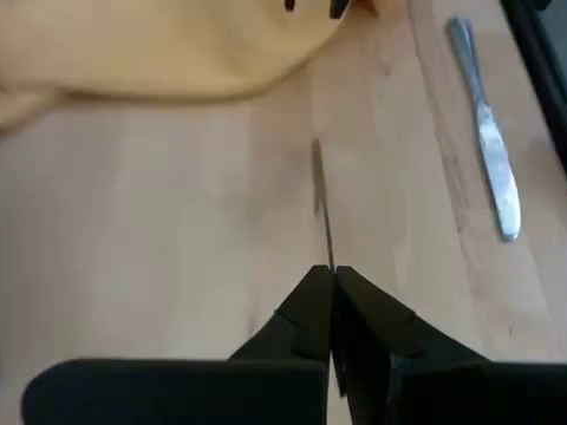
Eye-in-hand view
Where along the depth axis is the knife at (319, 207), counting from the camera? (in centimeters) 26.4
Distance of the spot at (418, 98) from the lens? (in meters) 0.311
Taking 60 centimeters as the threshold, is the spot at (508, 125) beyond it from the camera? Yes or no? No
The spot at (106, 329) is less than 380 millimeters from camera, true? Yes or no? Yes
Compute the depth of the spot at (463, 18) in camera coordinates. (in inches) 13.9
